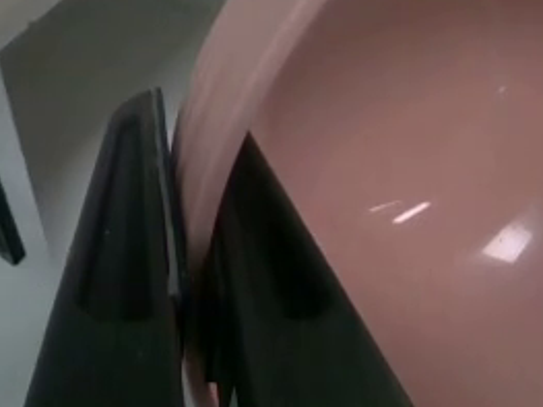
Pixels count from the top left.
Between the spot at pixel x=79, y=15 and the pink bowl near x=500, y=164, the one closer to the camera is the pink bowl near x=500, y=164.
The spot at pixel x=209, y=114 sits 9cm from the camera.
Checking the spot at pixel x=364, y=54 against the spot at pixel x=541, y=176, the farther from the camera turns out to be the spot at pixel x=541, y=176.
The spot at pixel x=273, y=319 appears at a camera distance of 8cm.
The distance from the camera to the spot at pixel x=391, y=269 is 17cm.
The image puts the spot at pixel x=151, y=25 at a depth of 80cm.
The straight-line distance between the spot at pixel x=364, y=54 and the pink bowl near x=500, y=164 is 5cm.
